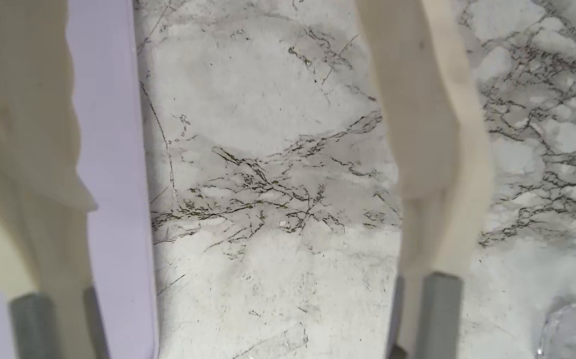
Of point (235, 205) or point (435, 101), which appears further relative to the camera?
point (235, 205)

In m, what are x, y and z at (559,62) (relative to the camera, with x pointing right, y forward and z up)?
(0.198, 0.295, 0.079)

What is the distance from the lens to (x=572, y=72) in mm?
295

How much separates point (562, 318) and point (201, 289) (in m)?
0.235

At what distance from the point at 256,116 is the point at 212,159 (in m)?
0.041

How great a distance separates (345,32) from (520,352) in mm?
234

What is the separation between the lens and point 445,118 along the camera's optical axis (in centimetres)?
7.1

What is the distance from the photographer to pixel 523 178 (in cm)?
27.5

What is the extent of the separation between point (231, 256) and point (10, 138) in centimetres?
18.2

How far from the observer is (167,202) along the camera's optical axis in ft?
0.771

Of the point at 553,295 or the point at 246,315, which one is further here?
the point at 553,295

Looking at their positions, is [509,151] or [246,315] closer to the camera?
[246,315]

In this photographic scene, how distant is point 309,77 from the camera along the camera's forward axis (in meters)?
0.265

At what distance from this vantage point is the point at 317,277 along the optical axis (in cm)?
24.1

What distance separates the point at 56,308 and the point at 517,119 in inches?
12.06

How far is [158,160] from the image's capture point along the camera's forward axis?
238 millimetres

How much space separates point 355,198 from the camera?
0.835ft

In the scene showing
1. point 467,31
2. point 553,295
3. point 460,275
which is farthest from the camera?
point 467,31

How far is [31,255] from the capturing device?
0.060 m

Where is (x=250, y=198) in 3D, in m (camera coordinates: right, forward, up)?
(-0.026, 0.244, -0.012)

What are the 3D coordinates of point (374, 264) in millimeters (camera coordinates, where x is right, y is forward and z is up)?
(56, 248, -53)

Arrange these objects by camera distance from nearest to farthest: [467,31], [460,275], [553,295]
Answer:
[460,275]
[553,295]
[467,31]

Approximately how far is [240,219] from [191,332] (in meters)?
0.073
